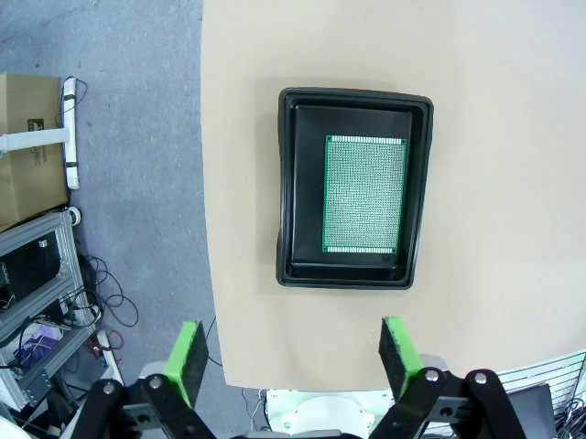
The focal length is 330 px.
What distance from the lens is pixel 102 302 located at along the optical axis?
4.673 ft

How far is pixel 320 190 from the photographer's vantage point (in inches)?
12.43

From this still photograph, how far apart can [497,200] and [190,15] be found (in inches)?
48.24

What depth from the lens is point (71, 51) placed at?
1077 mm

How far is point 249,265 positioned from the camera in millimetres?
339

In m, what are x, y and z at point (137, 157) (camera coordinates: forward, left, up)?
(1.223, 0.594, 0.276)

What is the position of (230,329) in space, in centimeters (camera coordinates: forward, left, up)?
(36.1, 6.3, -11.7)

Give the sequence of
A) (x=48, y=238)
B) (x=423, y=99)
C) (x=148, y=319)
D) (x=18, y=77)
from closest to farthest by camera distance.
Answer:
(x=423, y=99) < (x=18, y=77) < (x=48, y=238) < (x=148, y=319)

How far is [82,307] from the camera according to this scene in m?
1.287

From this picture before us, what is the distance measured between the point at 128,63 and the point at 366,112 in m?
1.204

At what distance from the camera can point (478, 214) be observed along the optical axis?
328mm

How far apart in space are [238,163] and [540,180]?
354 mm

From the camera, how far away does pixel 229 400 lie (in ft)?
5.279

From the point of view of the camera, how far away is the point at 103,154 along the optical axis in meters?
1.216

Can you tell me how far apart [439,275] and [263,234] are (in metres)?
0.202

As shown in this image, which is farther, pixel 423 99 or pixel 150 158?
pixel 150 158

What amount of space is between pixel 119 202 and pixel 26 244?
45.0cm

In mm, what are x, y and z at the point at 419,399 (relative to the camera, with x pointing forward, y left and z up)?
(84, -40, -51)

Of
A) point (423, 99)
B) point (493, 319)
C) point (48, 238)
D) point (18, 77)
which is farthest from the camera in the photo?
point (48, 238)

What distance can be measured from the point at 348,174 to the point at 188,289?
48.46 inches

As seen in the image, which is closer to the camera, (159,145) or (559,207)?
(559,207)

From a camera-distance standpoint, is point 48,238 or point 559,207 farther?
point 48,238

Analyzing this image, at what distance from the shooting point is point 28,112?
3.160ft
